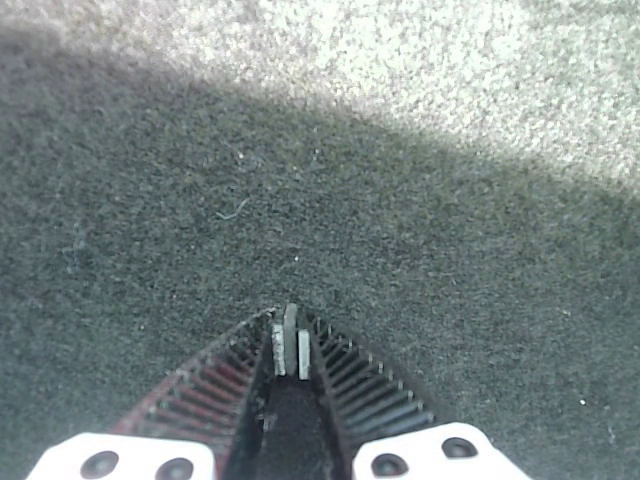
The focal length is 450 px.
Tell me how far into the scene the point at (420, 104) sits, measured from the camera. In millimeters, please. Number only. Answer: 109
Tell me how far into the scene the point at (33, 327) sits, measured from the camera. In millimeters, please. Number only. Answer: 127
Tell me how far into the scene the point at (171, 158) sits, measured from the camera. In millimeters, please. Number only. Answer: 114
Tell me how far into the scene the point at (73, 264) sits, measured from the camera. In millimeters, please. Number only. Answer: 122
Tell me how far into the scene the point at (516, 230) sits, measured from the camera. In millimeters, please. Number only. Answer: 118
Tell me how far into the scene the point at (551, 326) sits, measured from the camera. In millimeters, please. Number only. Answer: 126
